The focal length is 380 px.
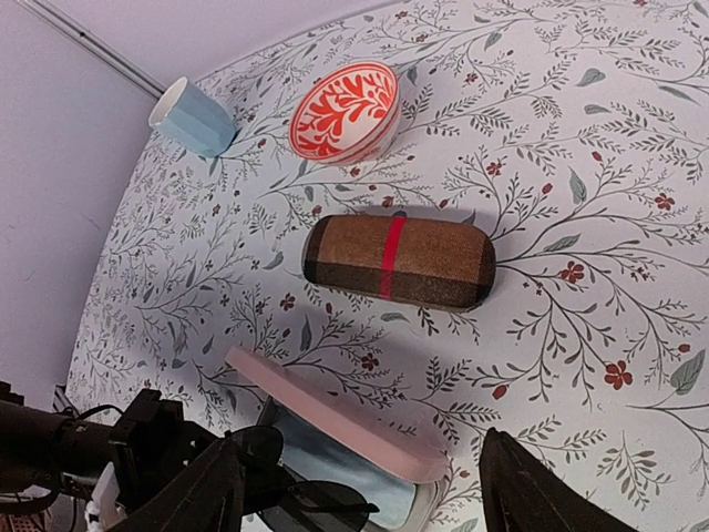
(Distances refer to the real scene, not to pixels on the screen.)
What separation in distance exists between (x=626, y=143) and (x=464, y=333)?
0.642ft

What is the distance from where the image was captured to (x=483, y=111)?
1.013 feet

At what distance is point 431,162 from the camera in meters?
0.319

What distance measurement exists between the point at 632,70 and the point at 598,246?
0.178 m

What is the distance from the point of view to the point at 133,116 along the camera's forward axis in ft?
2.494

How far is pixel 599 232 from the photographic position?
0.226 meters

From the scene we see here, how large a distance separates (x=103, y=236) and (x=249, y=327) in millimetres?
603

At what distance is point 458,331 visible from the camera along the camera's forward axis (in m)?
0.258

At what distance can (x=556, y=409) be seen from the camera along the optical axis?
204mm

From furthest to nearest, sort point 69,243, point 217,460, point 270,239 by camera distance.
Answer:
point 69,243 > point 270,239 > point 217,460

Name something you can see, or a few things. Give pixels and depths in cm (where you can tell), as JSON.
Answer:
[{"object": "sunglasses", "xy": [305, 504], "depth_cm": 19.8}, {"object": "red band", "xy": [392, 243]}, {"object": "light blue cup", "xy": [194, 116], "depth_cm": 43.7}, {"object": "red patterned bowl", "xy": [343, 111], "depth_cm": 36.6}, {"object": "raised pink lid", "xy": [332, 412], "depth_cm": 19.3}]

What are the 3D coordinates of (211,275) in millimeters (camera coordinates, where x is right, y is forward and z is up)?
(-171, 424, -14)

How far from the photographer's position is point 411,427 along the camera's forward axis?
250 millimetres

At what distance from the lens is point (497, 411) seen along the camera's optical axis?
0.224 metres

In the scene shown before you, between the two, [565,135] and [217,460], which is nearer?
[217,460]

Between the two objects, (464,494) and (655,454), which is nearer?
(655,454)

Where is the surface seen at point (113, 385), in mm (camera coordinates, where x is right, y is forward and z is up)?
(-372, 478, -186)

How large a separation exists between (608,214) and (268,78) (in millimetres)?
506
